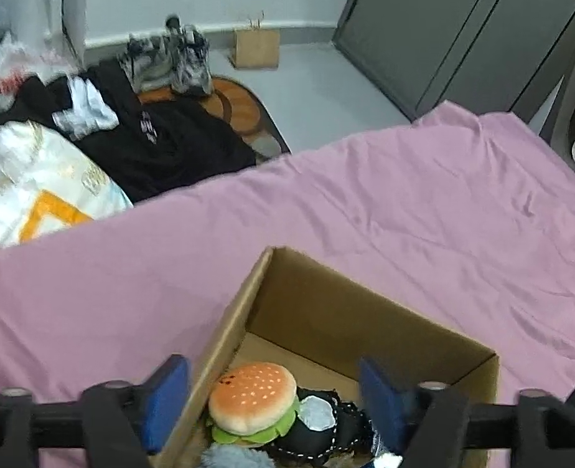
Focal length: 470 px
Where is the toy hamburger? The toy hamburger is inside the open cardboard box.
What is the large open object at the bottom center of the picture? A cardboard box
Checking: how far is the pink bed sheet near [437, 212] from my camera right now in cm? Round it. Say it as you would aloud. forty-two centimetres
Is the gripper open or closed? Open
Please give distance of the plush hamburger near [254, 402] from the spot at [407, 367]. Use cm. Round it. Say it as you would aloud. ten centimetres
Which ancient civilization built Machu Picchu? The Inca
